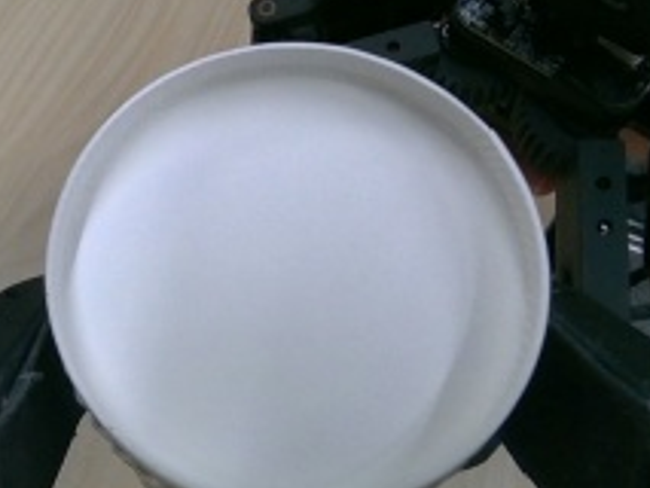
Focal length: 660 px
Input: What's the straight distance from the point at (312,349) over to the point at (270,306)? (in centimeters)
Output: They're about 0.7 centimeters apart.
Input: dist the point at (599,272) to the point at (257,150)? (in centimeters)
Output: The distance is about 9.7 centimeters.
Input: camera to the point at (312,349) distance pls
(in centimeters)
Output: That's 7.6 centimeters.
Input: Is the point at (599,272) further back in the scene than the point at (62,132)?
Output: no
